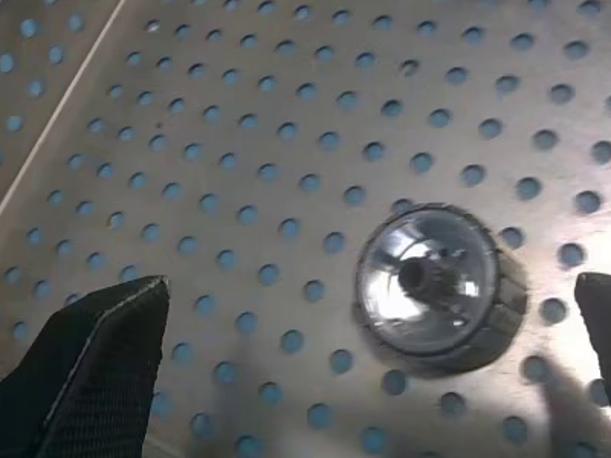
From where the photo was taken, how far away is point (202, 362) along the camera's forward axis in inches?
6.56

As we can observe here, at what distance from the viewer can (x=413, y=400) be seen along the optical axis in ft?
0.469

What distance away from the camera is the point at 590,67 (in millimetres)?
163

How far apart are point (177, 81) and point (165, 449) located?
12.5 centimetres

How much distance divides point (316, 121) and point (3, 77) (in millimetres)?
117

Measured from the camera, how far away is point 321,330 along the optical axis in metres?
0.159

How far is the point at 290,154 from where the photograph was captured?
18.5 cm

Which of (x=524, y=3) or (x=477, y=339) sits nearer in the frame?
(x=477, y=339)

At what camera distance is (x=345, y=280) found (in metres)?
0.162

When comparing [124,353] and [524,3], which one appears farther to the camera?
[524,3]

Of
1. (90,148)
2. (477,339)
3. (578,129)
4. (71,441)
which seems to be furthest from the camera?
(90,148)

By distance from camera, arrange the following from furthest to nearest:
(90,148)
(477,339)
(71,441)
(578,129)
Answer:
(90,148) → (578,129) → (477,339) → (71,441)

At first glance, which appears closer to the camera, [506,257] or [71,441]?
[71,441]

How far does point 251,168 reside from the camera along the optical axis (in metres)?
0.188

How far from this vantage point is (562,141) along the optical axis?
0.517 ft

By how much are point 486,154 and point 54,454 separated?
13.4 cm

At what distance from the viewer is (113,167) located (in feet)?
0.686

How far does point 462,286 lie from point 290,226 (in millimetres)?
63

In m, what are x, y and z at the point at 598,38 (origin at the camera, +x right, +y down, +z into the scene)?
(0.081, -0.053, 0.165)

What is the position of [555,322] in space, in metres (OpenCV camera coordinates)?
(0.059, 0.022, 0.140)

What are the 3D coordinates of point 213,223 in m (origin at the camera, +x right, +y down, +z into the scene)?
(-0.028, -0.001, 0.185)

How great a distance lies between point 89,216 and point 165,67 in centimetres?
6.2

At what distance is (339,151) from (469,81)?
0.139ft
